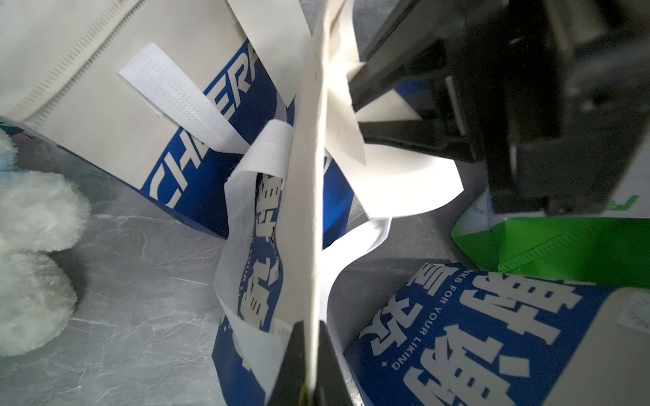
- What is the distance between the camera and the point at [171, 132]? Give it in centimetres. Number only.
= 15.5
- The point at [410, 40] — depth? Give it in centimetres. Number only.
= 7.6
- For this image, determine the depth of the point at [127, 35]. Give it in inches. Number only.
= 4.7
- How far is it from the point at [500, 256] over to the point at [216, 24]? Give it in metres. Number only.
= 0.349
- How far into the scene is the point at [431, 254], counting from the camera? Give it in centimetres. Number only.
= 32.5
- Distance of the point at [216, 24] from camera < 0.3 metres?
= yes
